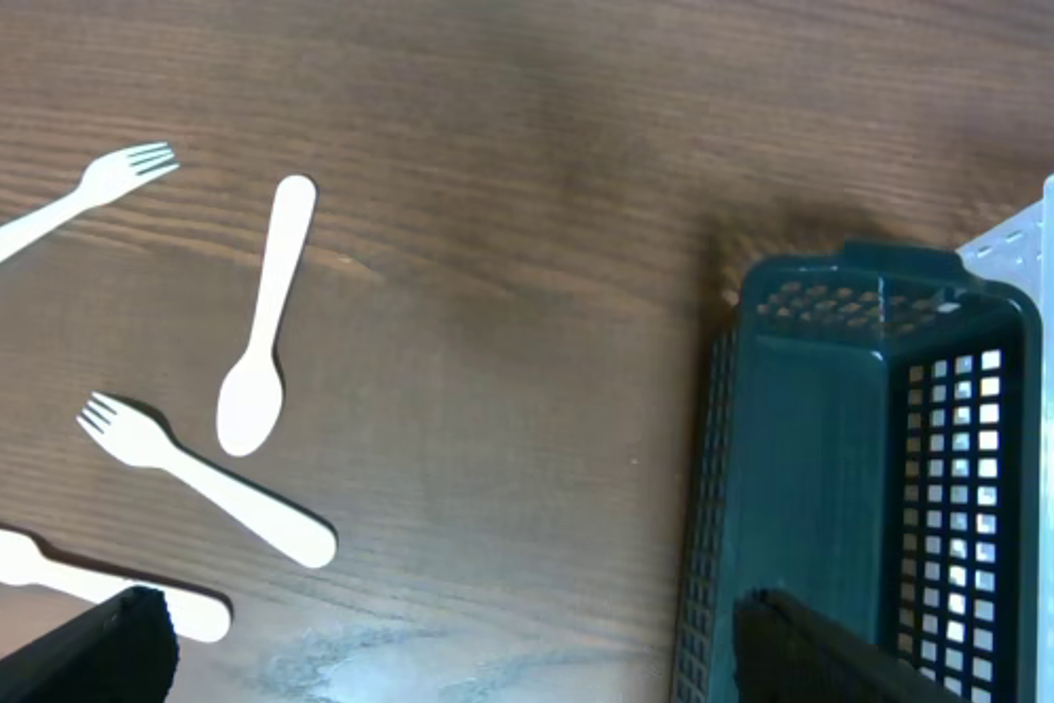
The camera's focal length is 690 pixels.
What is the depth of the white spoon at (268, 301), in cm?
39.2
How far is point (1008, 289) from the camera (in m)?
0.291
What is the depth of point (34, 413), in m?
0.379
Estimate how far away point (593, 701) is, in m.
0.356
